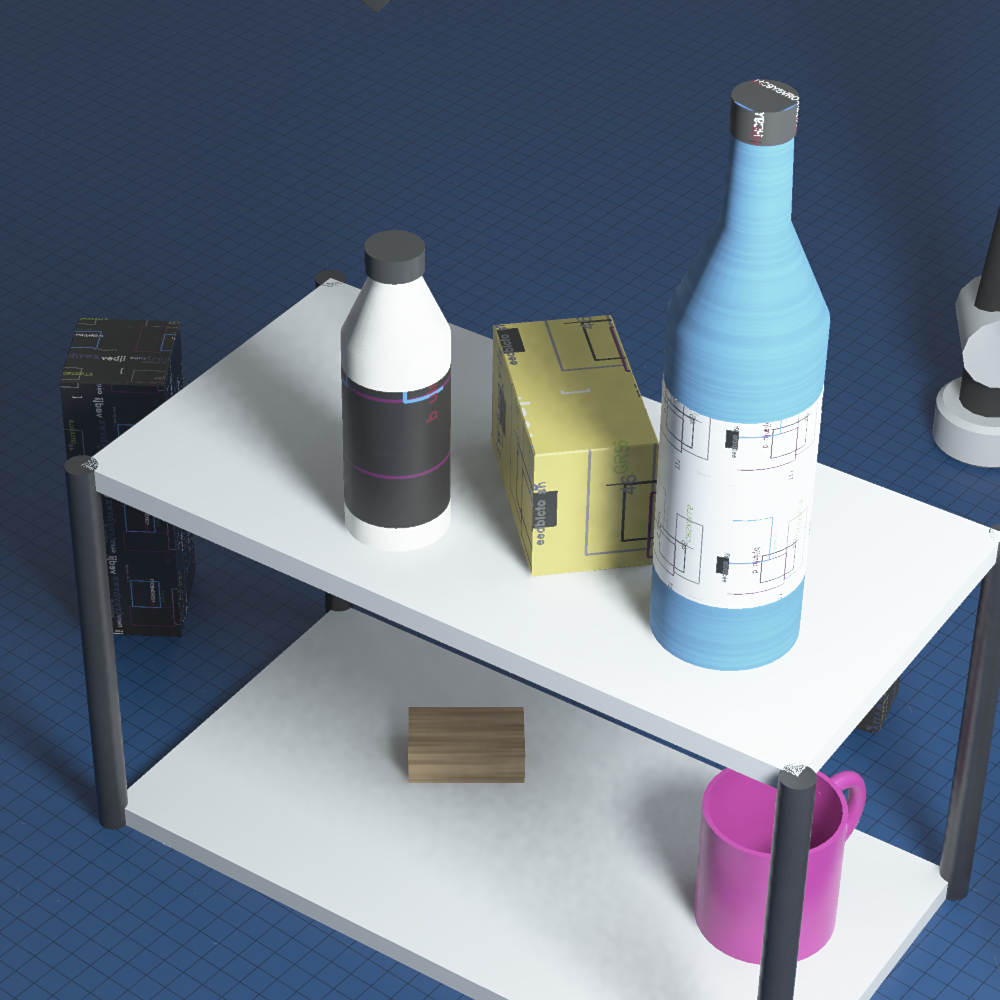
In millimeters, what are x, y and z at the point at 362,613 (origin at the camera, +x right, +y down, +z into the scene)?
(-88, 73, 1843)

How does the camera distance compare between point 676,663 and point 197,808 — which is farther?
point 197,808

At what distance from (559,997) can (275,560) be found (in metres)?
0.30

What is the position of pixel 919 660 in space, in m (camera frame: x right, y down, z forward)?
(0.268, 0.103, 1.833)

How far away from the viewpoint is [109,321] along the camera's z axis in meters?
1.78

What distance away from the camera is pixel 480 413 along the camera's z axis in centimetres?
159.3

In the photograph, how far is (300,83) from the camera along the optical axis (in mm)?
2429

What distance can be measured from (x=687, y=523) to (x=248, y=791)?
0.44 metres

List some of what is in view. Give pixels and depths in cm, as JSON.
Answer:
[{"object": "bottle", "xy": [396, 401], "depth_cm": 143.5}]

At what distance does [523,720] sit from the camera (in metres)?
1.73

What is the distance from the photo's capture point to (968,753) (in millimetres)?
1594

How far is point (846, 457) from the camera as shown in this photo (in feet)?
6.59

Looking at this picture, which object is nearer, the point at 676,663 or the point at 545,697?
the point at 676,663

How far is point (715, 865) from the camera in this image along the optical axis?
1577 millimetres

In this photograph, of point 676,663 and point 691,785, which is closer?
point 676,663

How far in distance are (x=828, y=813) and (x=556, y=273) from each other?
2.285 feet

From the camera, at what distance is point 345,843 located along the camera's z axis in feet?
5.49

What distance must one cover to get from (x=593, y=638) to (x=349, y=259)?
826 millimetres
